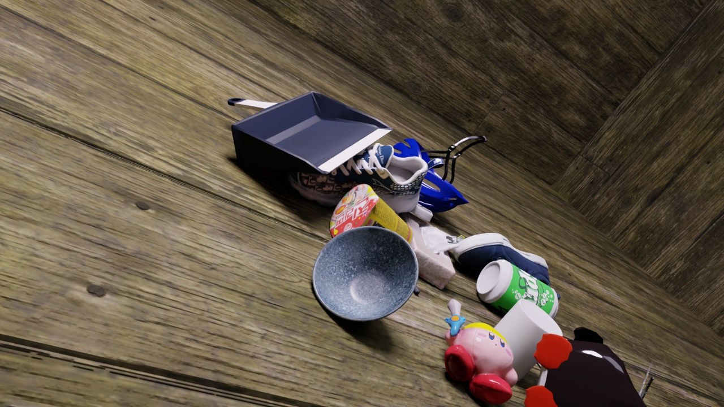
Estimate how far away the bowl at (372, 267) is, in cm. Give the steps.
Edge pixels: (312, 273), (418, 273)
Real size ≈ 13.9 cm
Size in the image = 418 - 312 = 106 px
Focal length ≈ 520 px
Depth = focal length × real size / size in the image = 520 × 13.9 / 106 = 68.2 cm
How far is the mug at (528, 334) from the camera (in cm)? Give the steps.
Edge pixels: (556, 322), (513, 368)
Real size ≈ 9.6 cm
Size in the image = √((556 - 513)² + (368 - 322)²) = 63 px
Depth = focal length × real size / size in the image = 520 × 9.6 / 63 = 79.2 cm
